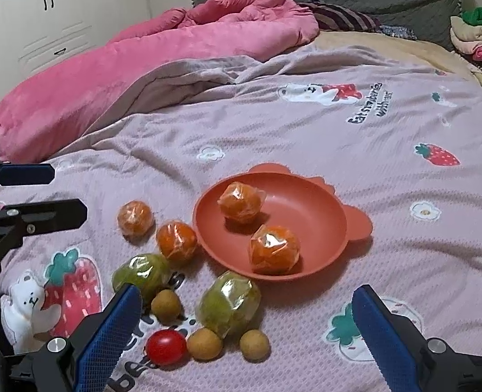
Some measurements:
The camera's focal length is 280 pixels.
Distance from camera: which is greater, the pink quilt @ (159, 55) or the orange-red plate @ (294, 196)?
Depth comparison of the pink quilt @ (159, 55) and the orange-red plate @ (294, 196): the farther is the pink quilt.

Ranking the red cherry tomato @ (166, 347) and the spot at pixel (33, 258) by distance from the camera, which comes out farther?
Between the spot at pixel (33, 258) and the red cherry tomato @ (166, 347), the one that lies farther from the camera is the spot at pixel (33, 258).

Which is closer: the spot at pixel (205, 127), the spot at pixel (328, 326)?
Checking the spot at pixel (205, 127) against the spot at pixel (328, 326), the one with less depth is the spot at pixel (328, 326).

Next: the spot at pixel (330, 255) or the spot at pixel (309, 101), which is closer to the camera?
Comparing the spot at pixel (330, 255) and the spot at pixel (309, 101), the smaller distance from the camera belongs to the spot at pixel (330, 255).

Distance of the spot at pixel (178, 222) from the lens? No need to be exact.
The depth of the spot at pixel (178, 222) is 10 inches.

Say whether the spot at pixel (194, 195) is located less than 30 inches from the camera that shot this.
yes

